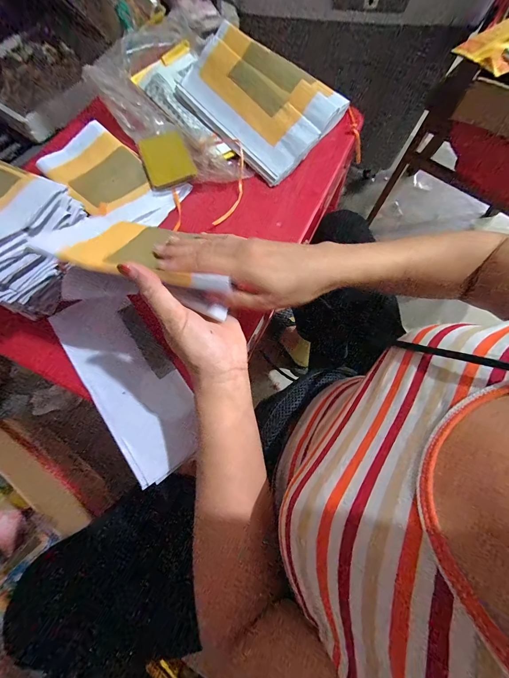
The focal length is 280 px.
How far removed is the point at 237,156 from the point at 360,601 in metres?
0.54

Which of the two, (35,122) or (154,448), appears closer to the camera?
(154,448)

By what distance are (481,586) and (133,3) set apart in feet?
5.55

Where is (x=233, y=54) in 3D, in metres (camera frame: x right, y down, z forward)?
(-0.034, -0.457, 0.455)

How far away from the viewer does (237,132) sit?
17.86 inches

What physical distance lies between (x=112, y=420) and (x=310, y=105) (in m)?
0.52

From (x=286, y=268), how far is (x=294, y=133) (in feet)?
1.01

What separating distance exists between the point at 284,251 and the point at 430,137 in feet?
2.41

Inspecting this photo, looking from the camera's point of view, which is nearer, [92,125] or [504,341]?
[504,341]

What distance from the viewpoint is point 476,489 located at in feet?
0.45

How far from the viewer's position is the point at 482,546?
4.87 inches

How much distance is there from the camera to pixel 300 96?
1.425ft

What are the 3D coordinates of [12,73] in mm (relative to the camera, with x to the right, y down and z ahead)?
(-858, -940, 1004)

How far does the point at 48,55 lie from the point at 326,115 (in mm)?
1225

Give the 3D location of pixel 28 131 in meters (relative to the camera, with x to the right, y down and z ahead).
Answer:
(-0.732, -0.673, 0.918)

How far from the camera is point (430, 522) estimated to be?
0.14 metres

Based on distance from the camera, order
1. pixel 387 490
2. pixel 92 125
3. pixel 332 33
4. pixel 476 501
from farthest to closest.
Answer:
1. pixel 332 33
2. pixel 92 125
3. pixel 387 490
4. pixel 476 501

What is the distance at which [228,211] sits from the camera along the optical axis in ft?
1.42

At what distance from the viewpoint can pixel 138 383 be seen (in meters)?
0.33

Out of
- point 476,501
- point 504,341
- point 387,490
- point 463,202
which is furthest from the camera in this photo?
point 463,202

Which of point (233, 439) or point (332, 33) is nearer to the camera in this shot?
point (233, 439)

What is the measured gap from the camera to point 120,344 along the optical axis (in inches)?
13.76

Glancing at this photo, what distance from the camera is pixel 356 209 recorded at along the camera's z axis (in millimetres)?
1074
